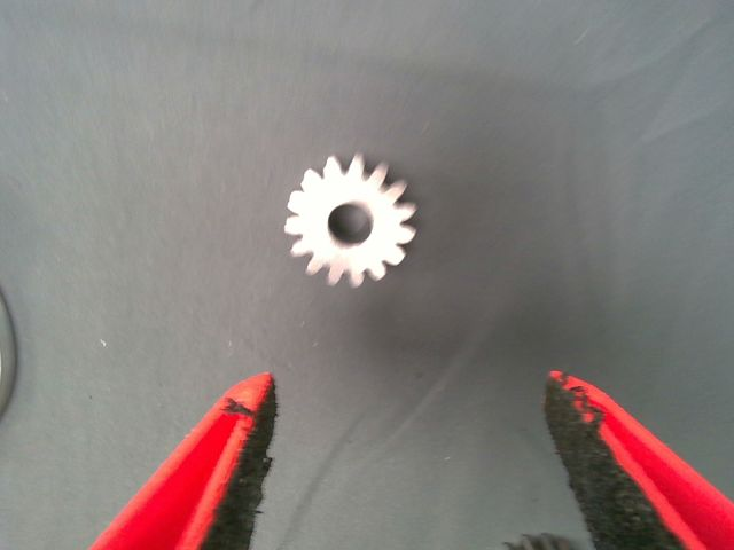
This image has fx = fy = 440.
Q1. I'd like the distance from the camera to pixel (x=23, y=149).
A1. I'd say 15.7 centimeters.

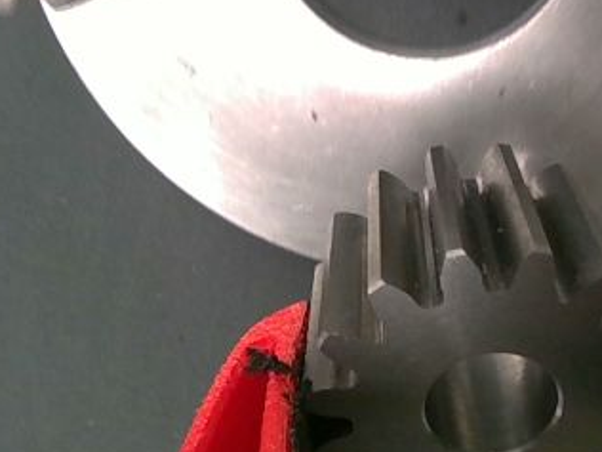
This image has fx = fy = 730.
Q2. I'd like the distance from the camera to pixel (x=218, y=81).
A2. I'd say 13.1 centimeters.

